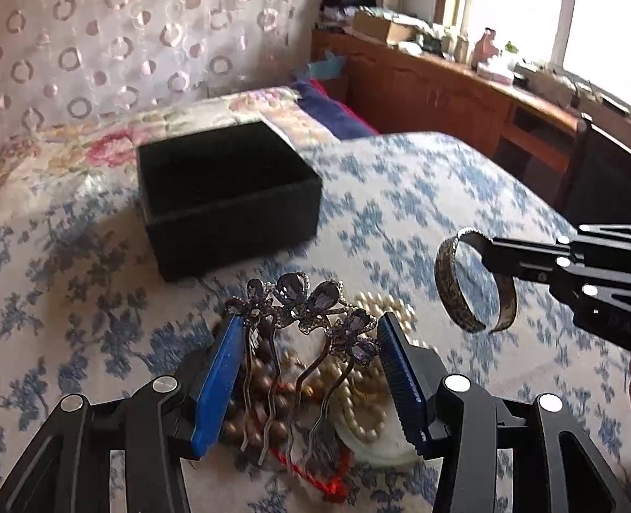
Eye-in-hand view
> What's the length of the vector from pixel (274, 113) to pixel (455, 125)? Give it in mm.
approx 809 mm
> Camera distance of pixel (297, 379)? Give it in mm.
Pixel (297, 379) sits about 176 mm away.
> Let me know the depth of pixel (274, 113). Give it in mm.
Maybe 1202 mm.
> Pick the nearer of pixel (214, 502) and pixel (455, 125).
Pixel (214, 502).
> Let me know how far beyond pixel (228, 247) pixel (109, 123) sits along the viewing direction. Give it in mm.
Something like 840 mm.
> How far into the scene is pixel (91, 273), counting from the camera? Give it in mm.
It's roughly 222 mm from the lens.
